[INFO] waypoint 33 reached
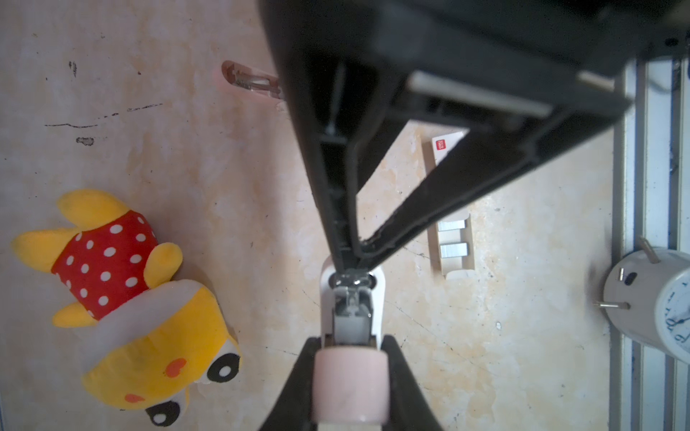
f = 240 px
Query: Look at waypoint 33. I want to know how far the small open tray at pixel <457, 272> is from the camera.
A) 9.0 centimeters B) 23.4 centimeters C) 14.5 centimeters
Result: B)
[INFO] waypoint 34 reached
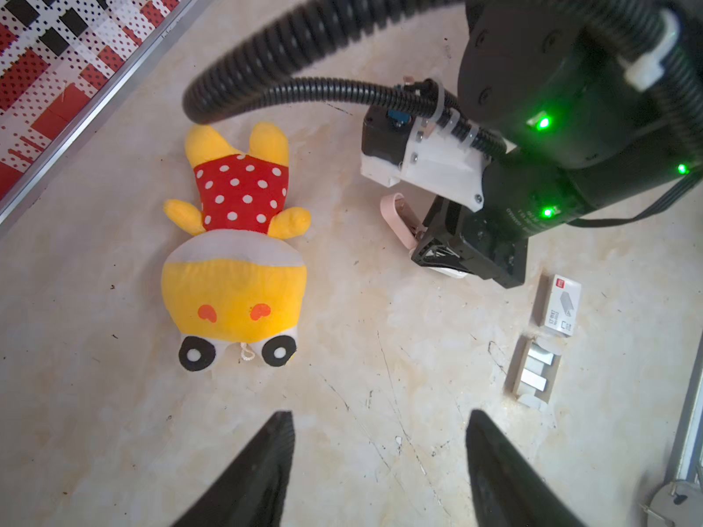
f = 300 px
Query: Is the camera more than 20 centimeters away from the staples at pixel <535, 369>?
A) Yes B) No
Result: A)
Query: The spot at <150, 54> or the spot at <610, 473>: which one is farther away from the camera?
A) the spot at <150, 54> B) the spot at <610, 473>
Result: A)
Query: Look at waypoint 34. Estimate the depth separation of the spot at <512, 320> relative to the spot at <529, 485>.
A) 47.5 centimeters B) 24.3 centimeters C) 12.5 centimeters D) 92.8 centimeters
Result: B)
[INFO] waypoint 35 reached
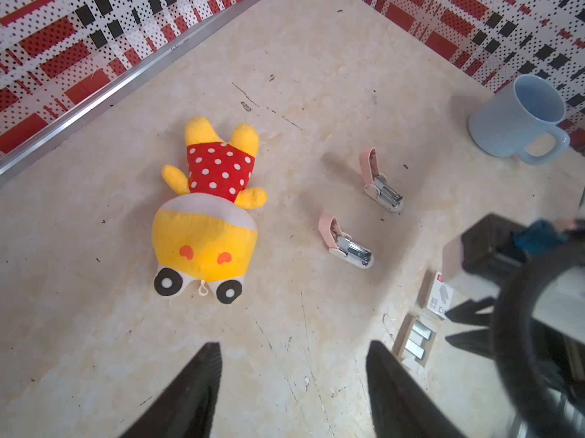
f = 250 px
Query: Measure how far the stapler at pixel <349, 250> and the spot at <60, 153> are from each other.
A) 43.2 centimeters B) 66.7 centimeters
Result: A)
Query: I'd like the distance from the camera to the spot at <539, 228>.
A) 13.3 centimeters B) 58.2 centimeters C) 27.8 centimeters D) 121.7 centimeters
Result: A)
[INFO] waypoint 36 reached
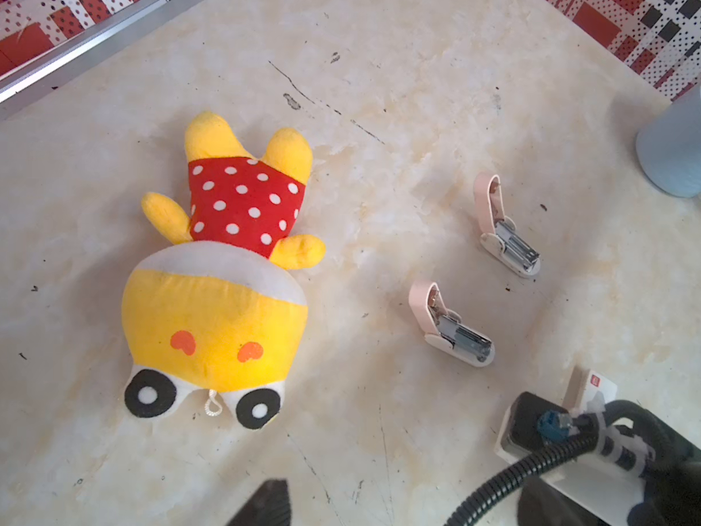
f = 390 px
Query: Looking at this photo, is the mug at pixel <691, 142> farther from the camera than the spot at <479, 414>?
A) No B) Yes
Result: B)
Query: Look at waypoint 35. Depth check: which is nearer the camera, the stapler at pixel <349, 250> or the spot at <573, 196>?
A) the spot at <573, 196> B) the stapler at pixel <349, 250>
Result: B)
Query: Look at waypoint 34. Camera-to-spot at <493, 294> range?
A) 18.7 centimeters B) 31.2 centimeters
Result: B)
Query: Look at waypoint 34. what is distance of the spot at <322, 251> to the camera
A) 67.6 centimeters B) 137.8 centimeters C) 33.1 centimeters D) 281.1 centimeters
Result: C)
